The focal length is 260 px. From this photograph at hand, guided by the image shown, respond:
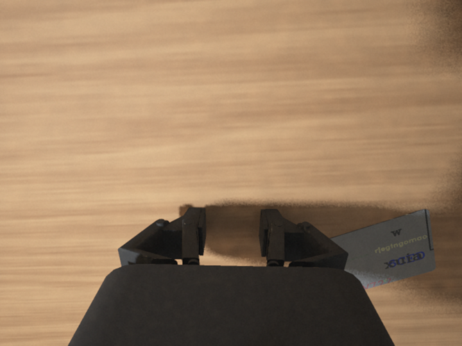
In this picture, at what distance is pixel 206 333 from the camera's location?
81 mm

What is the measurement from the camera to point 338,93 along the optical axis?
0.133 m

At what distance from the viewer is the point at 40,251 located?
6.91 inches

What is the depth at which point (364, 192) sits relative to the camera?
15.6 centimetres

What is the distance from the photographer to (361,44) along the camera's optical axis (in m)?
0.124

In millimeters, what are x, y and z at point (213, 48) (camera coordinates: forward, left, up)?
(124, 8, 59)

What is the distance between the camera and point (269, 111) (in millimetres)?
137

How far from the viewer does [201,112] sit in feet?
0.449

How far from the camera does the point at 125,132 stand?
0.141m

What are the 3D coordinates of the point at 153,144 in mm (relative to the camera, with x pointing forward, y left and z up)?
(144, 42, 16)

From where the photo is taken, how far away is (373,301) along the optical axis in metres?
0.194
